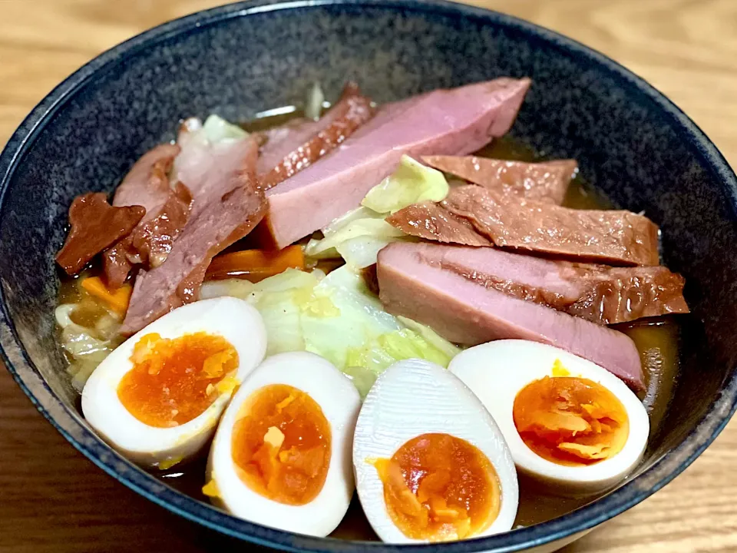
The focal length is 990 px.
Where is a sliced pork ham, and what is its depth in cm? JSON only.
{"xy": [564, 283], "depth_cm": 27.7}
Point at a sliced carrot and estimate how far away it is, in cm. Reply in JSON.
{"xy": [256, 263], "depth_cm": 28.7}
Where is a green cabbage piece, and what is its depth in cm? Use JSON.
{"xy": [335, 323], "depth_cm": 27.6}
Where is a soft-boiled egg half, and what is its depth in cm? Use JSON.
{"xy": [557, 414], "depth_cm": 24.3}
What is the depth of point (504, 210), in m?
0.28
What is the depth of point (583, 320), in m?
0.27
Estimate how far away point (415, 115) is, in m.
0.32
